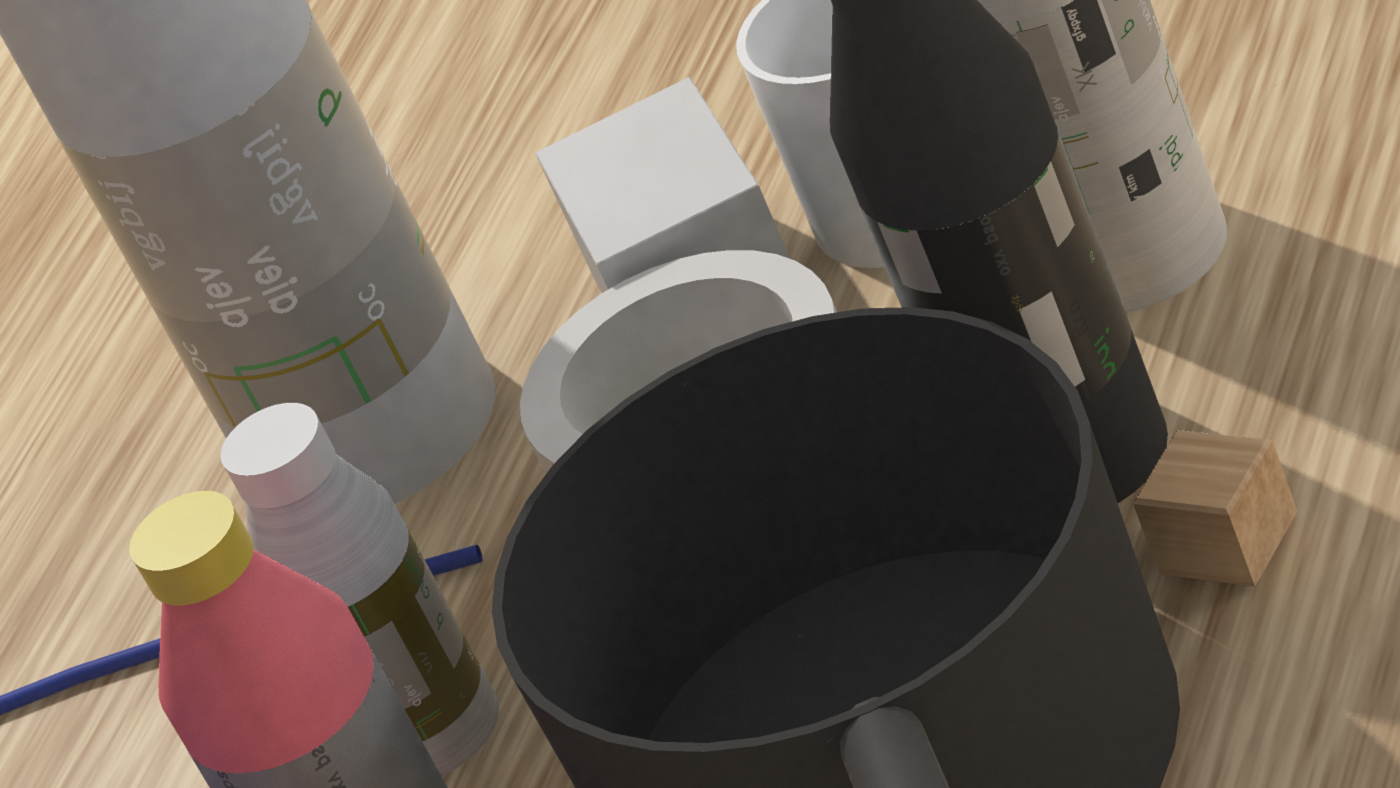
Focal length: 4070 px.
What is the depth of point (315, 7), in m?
1.576
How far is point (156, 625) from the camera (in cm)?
131.3
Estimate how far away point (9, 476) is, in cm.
140.6
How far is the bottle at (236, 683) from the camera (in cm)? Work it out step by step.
Physical span ≈ 5.6 cm
Edges: (170, 720), (353, 618)
Span in the image = sqrt((353 - 170)^2 + (720 - 618)^2) = 210 px
Depth = focal length * physical span / span in the image = 4070 * 5.6 / 210 = 108.5 cm
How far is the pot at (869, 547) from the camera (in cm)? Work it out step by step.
Physical span ≈ 17.3 cm
Edges: (504, 547), (1132, 547)
Span in the image = 1132 - 504 = 628 px
Depth = focal length * physical span / span in the image = 4070 * 17.3 / 628 = 112.1 cm
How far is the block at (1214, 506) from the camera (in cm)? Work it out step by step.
Physical span ≈ 4.1 cm
Edges: (1205, 579), (1224, 435)
Span in the image = sqrt((1224 - 1205)^2 + (579 - 435)^2) = 145 px
Depth = focal length * physical span / span in the image = 4070 * 4.1 / 145 = 115.1 cm
